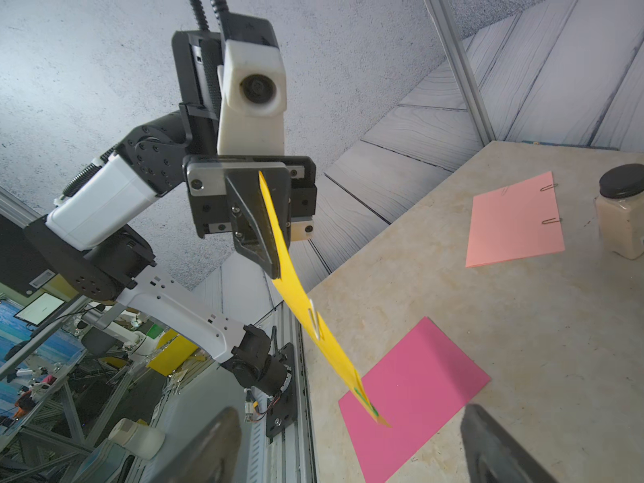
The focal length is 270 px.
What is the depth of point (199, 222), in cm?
21.8
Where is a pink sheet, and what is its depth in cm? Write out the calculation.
Pixel: (426, 379)
Endpoints: (354, 448), (458, 347)
Span in the image = sqrt((458 - 354)^2 + (448 - 347)^2) = 145 px
Physical span: about 20.3 cm
Distance from the camera = focal length * physical span / span in the image = 270 * 20.3 / 145 = 37.8 cm
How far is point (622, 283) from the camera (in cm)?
32.6
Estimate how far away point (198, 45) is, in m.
0.211
